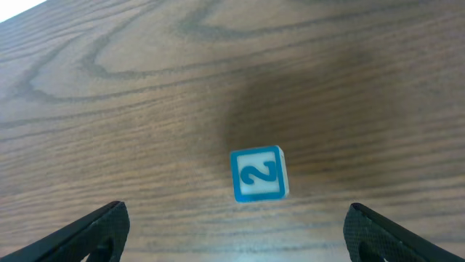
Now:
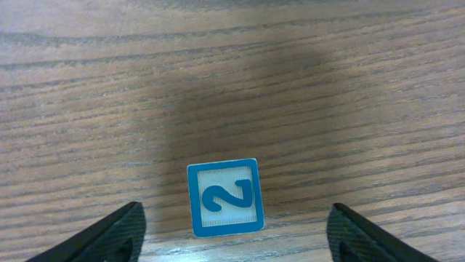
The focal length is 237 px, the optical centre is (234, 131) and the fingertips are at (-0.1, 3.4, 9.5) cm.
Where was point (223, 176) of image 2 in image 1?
[255, 159]
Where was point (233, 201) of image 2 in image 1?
[262, 177]
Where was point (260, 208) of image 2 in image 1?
[282, 182]
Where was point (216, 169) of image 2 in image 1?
[250, 154]
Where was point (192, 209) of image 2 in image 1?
[233, 182]
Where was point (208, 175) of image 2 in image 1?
[244, 158]
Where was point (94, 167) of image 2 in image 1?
[169, 160]
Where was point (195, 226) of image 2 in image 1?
[236, 195]
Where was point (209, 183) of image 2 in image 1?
[245, 164]
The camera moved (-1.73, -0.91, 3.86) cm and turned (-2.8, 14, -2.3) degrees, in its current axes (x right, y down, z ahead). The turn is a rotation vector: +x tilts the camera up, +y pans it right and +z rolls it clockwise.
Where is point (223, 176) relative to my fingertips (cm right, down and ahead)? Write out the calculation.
Match in image 1: (255, 159)
Lens distortion: small
With the camera's turn undone = (255, 159) rotated by (2.8, -14, 2.3) degrees = (196, 147)
Disparity in y = 147 - 176 = -29 px
Pixels from centre = 147 - 131 = 16 px
Depth = (focal length * move down - pixels from centre * move ahead) / disparity = (237 * (-0.91) - 16 * 3.86) / (-29) = (-215.67 - 61.76) / (-29) = -277.43 / (-29) = 9.6 cm
Right of the camera = (x - centre x) * depth / focal length = (223 - 234) * 9.6 / 237 = -0.4 cm
Down from the camera = (y - centre y) * depth / focal length = (176 - 131) * 9.6 / 237 = 1.8 cm
Offset = (right, down, depth) - fingertips = (-0.4, 1.8, 9.6) - (-0.1, 3.4, 9.5) = (-0.3, -1.6, 0.1) cm
Would the fingertips close on that exact spot? maybe
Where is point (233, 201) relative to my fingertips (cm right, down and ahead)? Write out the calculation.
Match in image 1: (262, 177)
Lens distortion: small
With the camera's turn undone = (262, 177) rotated by (2.8, -14, 2.3) degrees = (202, 165)
Disparity in y = 165 - 201 = -36 px
Pixels from centre = 165 - 131 = 34 px
Depth = (focal length * move down - pixels from centre * move ahead) / disparity = (237 * (-0.91) - 34 * 3.86) / (-36) = (-215.67 - 131.24) / (-36) = -346.91 / (-36) = 9.6 cm
Right of the camera = (x - centre x) * depth / focal length = (233 - 234) * 9.6 / 237 = 0.0 cm
Down from the camera = (y - centre y) * depth / focal length = (201 - 131) * 9.6 / 237 = 2.8 cm
Offset = (right, down, depth) - fingertips = (0.0, 2.8, 9.6) - (-0.1, 3.4, 9.5) = (0.1, -0.6, 0.1) cm
Would the fingertips close on that exact spot? yes
